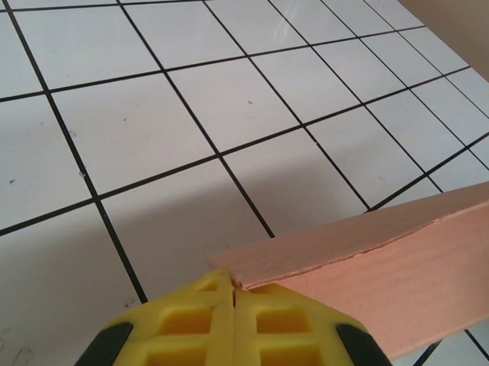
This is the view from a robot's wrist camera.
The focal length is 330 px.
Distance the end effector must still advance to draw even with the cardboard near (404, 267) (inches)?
1.0 in
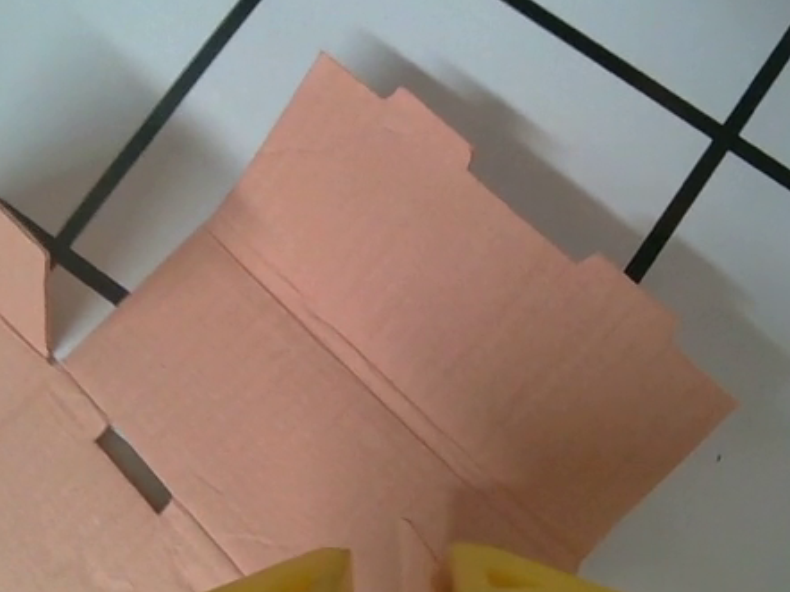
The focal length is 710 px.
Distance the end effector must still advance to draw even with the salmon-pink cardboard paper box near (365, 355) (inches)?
2.0 in
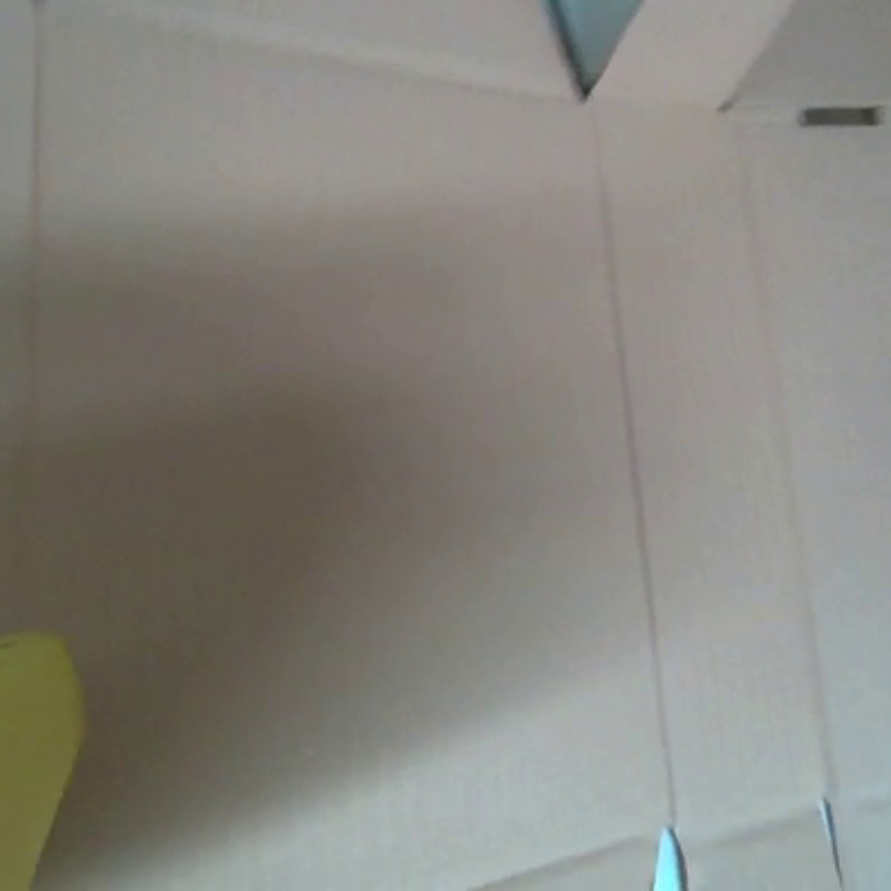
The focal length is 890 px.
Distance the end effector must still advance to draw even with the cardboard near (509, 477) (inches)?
2.5 in
